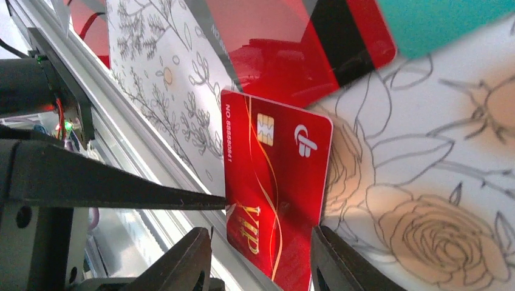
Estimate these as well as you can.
After mirroring the image left-to-right, which would appear higher, the red card @ (277, 136) or the teal card @ (428, 22)? -> the teal card
When the wrist drifts right in the image from above the red card @ (277, 136), is it going away from or toward the teal card @ (428, 22)? -> toward
Would an on-camera flash light the red card @ (277, 136) more strongly than the teal card @ (428, 22)? -> no
If the teal card @ (428, 22) stays put and the red card @ (277, 136) is nudged sideways toward it, is the red card @ (277, 136) nudged right or left? -> right
With one ping from a sonar on the camera, would it pick up the echo off the red card @ (277, 136) before the one off the teal card @ (428, 22)? -> no
